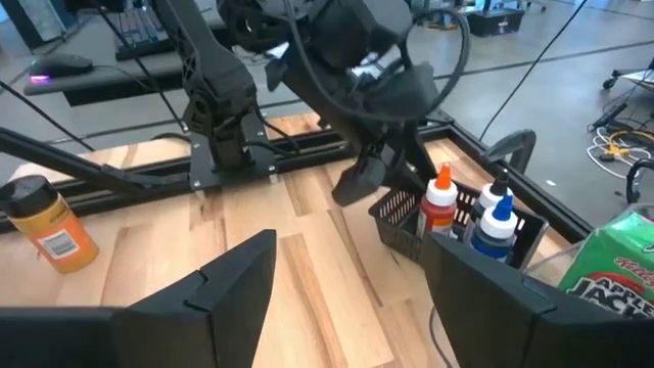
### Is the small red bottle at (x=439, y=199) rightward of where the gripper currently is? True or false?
True.

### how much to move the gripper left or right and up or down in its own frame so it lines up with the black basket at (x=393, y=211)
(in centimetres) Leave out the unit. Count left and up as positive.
[-7.2, -11.4]

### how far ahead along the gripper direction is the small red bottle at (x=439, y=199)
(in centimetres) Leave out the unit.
19.6

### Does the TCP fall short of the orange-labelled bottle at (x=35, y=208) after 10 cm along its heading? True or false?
True.

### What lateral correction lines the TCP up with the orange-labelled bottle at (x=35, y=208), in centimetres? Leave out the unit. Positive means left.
30.4

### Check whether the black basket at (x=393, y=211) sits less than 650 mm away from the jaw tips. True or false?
True.

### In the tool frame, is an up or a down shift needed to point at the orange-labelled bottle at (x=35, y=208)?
down

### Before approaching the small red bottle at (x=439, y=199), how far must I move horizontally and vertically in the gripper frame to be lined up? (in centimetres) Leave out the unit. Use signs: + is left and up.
[-9.9, -6.8]

